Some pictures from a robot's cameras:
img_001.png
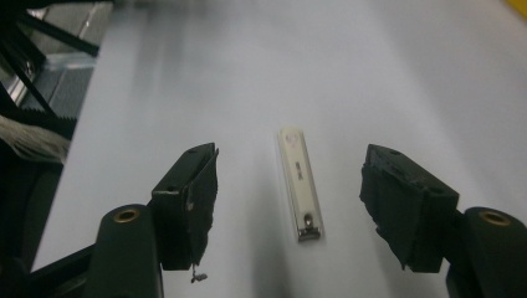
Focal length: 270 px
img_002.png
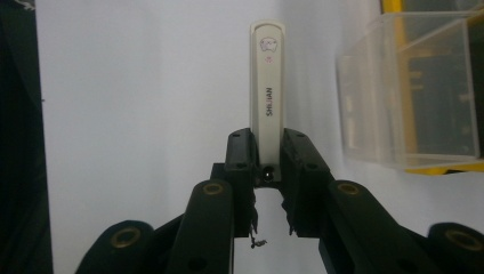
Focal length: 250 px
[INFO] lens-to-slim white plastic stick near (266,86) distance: 8.3 cm
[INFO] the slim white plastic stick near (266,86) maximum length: 5.2 cm
